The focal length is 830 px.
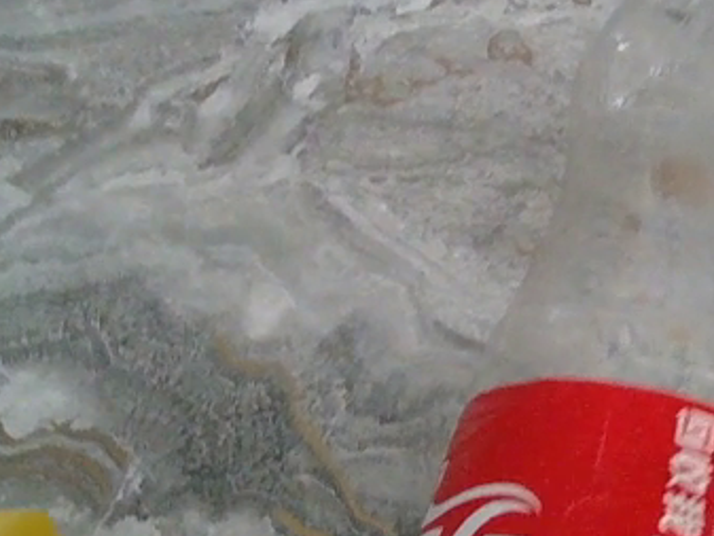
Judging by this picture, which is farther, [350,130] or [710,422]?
[350,130]

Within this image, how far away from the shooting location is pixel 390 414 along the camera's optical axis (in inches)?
7.10

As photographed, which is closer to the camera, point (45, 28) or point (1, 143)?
point (1, 143)

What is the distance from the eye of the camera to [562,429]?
0.108 metres

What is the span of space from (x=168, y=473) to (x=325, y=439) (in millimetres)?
33

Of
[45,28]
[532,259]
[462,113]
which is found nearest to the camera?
[532,259]

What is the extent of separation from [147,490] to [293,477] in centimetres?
3.0

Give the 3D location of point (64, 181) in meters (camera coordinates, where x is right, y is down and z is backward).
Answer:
(-0.077, -0.023, -0.231)

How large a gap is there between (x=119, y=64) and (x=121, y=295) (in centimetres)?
8.5

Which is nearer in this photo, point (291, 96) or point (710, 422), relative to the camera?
point (710, 422)

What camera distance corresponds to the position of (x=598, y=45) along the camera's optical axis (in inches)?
9.37

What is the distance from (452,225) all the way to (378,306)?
1.15 inches

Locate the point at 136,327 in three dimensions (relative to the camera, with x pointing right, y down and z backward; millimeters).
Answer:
(-50, 14, -201)

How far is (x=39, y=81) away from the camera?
10.08 inches

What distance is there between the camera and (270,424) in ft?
0.599

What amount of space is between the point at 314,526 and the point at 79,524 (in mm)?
47

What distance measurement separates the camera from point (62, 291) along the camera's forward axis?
0.210 meters

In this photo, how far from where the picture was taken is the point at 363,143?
0.227 meters

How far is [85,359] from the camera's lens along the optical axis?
19.8 centimetres

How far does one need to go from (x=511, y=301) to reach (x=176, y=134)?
106 mm

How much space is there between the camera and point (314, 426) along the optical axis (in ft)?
0.594

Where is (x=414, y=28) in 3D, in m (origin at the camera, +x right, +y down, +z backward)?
(0.018, -0.073, -0.253)

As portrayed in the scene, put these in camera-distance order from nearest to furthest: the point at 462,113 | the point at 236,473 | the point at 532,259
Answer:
the point at 236,473 → the point at 532,259 → the point at 462,113
